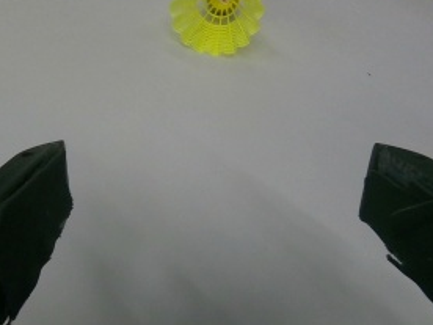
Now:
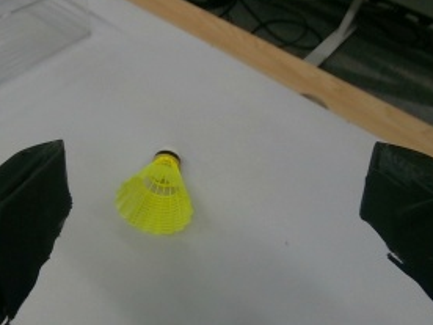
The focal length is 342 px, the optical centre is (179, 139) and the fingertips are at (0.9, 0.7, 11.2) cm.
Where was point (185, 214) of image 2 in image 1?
[249, 33]
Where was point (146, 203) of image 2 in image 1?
[202, 27]
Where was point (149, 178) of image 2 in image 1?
[205, 7]
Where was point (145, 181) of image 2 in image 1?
[201, 8]
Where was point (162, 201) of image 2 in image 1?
[220, 25]
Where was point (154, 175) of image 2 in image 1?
[209, 6]
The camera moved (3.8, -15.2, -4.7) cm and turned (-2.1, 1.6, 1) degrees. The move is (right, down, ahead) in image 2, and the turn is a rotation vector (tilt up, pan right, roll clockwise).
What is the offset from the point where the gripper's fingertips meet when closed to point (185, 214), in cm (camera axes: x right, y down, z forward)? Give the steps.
Same point in image 1: (249, 33)
Lens distortion: small
Without the rotation = (249, 33) rotated by (2.1, -1.6, -1) degrees = (238, 19)
Disparity in y = 19 − 214 = -195 px
Pixels from centre = 19 − 139 = -120 px
Depth = (focal length × move down − pixels from centre × move ahead) ÷ disparity = (342 × (-15.2) − (-120) × (-4.7)) ÷ (-195) = (-5198.4 − 564) ÷ (-195) = -5762.4 ÷ (-195) = 29.6 cm
Right of the camera = (x − centre x) × depth ÷ focal length = (185 − 179) × 29.6 ÷ 342 = 0.5 cm
Down from the camera = (y − centre y) × depth ÷ focal length = (214 − 139) × 29.6 ÷ 342 = 6.5 cm
Offset = (right, down, depth) − fingertips = (0.5, 6.5, 29.6) − (0.9, 0.7, 11.2) = (-0.4, 5.8, 18.4) cm
If I closed now, would that point be between the fingertips? no
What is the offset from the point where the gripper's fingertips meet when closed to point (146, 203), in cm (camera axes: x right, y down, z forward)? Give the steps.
Same point in image 1: (202, 27)
Lens distortion: small
Without the rotation = (202, 27) rotated by (2.1, -1.6, -1) degrees = (191, 13)
Disparity in y = 13 − 203 = -190 px
Pixels from centre = 13 − 139 = -126 px
Depth = (focal length × move down − pixels from centre × move ahead) ÷ disparity = (342 × (-15.2) − (-126) × (-4.7)) ÷ (-190) = (-5198.4 − 592.2) ÷ (-190) = -5790.6 ÷ (-190) = 30.5 cm
Right of the camera = (x − centre x) × depth ÷ focal length = (146 − 179) × 30.5 ÷ 342 = -2.9 cm
Down from the camera = (y − centre y) × depth ÷ focal length = (203 − 139) × 30.5 ÷ 342 = 5.7 cm
Offset = (right, down, depth) − fingertips = (-2.9, 5.7, 30.5) − (0.9, 0.7, 11.2) = (-3.8, 5.0, 19.3) cm
If I closed now, would that point be between the fingertips? no
